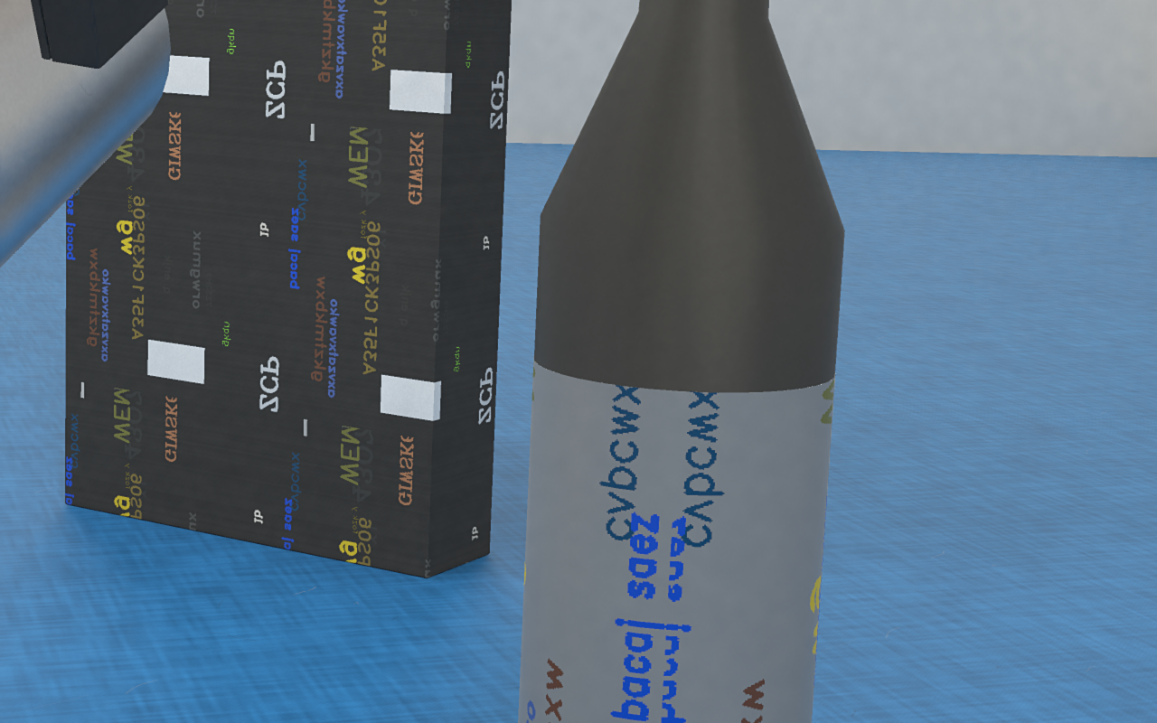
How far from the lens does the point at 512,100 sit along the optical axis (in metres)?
3.714

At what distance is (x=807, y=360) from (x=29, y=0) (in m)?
0.214

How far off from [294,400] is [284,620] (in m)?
0.122

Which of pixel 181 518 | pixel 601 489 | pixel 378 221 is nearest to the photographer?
pixel 601 489

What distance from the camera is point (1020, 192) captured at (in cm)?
312.2

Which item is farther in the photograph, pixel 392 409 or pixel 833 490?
pixel 833 490

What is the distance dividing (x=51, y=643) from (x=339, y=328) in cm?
18.7

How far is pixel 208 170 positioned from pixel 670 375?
454 mm

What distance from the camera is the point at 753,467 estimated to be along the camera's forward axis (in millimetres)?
485

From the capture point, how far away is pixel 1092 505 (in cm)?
104.8

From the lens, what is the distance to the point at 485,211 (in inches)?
33.87

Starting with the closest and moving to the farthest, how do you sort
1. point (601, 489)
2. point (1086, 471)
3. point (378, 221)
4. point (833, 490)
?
point (601, 489) < point (378, 221) < point (833, 490) < point (1086, 471)

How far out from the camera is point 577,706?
1.639ft

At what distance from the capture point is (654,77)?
0.485 meters

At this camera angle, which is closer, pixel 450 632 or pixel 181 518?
pixel 450 632

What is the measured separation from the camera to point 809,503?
0.500 meters

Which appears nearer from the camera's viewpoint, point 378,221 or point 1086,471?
point 378,221

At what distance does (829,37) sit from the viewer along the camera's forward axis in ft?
12.848

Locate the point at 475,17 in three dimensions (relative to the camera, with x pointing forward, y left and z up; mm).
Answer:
(835, 42, 141)

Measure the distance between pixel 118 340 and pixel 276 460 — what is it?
3.90 inches

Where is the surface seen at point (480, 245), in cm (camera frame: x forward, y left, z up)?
(86.0, 4.1, 4.9)

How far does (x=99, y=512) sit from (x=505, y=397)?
37.5 cm

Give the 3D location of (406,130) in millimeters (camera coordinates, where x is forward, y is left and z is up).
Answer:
(833, 70, 94)
